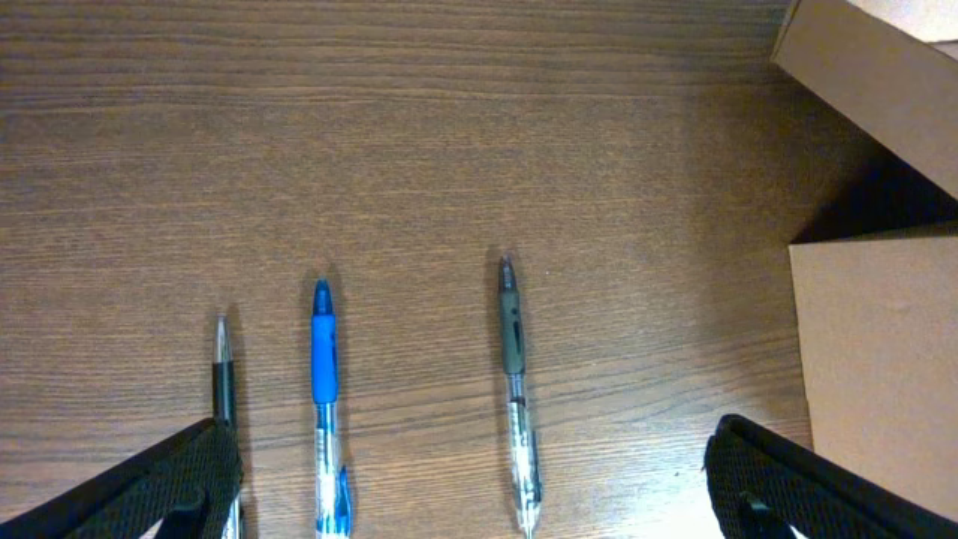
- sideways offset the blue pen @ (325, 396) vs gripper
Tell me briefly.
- About 71 millimetres left.
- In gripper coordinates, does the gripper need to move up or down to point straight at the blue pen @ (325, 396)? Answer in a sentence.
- The gripper should go down.
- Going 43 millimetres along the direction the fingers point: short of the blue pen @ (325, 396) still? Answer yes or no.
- Yes
